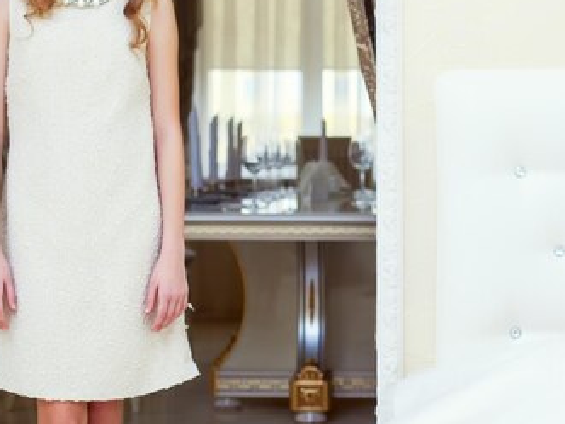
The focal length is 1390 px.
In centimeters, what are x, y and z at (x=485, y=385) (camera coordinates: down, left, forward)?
(30, -35, 239)

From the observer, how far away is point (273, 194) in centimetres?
565

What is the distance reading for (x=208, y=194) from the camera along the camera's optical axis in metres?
5.93

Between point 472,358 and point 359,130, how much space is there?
5.83 metres

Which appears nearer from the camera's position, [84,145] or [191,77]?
[84,145]

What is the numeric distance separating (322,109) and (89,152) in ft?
19.5

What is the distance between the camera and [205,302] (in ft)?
28.2

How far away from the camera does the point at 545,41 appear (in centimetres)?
294

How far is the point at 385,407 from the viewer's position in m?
2.76

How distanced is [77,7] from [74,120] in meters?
0.23

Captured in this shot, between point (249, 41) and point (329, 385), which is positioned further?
point (249, 41)

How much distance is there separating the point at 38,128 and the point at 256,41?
235 inches

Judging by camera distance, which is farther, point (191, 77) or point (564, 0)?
point (191, 77)

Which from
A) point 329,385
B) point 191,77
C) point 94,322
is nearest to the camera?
point 94,322

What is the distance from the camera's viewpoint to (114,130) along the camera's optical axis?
2.72 meters

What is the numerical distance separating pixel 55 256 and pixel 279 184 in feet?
18.4

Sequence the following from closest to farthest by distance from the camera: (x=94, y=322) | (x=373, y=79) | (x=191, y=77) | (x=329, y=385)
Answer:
1. (x=94, y=322)
2. (x=373, y=79)
3. (x=329, y=385)
4. (x=191, y=77)

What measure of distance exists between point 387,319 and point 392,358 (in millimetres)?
85

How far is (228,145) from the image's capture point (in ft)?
26.2

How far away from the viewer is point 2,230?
9.06 ft

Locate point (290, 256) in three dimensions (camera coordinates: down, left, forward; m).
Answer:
(0.18, -0.03, 5.54)

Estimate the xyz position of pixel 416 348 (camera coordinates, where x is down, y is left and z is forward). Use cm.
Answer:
(29, -29, 299)

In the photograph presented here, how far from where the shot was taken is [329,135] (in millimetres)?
8602
